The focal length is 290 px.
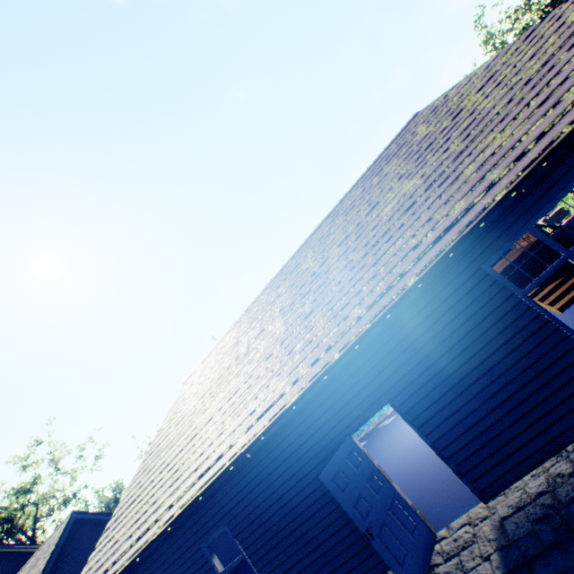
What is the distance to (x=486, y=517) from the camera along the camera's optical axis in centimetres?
475

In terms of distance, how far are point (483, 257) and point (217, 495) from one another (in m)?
7.99

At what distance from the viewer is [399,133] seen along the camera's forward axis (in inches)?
420

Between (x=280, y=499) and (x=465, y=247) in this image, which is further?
(x=280, y=499)

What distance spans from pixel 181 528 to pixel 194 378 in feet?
20.2

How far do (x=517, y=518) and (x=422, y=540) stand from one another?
1684 mm

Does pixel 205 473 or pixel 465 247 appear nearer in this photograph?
pixel 465 247

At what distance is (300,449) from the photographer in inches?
250

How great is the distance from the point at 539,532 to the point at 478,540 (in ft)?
3.32

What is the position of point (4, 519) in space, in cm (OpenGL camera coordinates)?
(-3110, -2558, -3155)

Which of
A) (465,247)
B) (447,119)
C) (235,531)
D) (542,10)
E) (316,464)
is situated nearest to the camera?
(465,247)

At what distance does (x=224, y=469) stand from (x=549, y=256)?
1255 cm

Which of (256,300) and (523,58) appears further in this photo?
(256,300)

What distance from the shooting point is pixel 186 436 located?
31.9 feet

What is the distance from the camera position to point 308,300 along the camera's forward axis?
848cm

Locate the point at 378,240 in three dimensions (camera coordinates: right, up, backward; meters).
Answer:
(2.34, 1.18, -7.31)

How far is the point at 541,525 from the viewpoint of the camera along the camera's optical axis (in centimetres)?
393

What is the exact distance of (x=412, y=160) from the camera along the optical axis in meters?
8.54

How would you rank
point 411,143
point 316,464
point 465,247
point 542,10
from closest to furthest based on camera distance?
point 465,247 < point 316,464 < point 411,143 < point 542,10

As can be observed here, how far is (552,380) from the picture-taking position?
4750 millimetres

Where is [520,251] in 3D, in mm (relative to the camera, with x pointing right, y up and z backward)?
(9654, 1464, -11859)

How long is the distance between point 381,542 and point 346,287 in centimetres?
489

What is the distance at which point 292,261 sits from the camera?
11.7 meters
